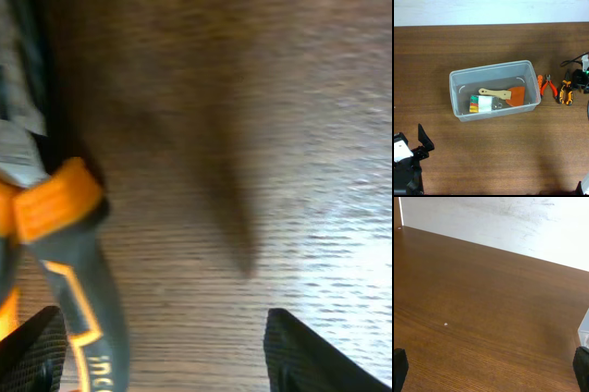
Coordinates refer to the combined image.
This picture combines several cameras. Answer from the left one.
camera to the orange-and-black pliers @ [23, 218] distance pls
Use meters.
0.080 m
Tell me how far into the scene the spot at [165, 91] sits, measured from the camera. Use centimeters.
8.5 cm
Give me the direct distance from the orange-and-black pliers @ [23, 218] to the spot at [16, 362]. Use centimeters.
3.2 cm
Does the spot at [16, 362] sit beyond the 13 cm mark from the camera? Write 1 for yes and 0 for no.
0
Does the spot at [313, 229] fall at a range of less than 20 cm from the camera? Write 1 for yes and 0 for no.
1
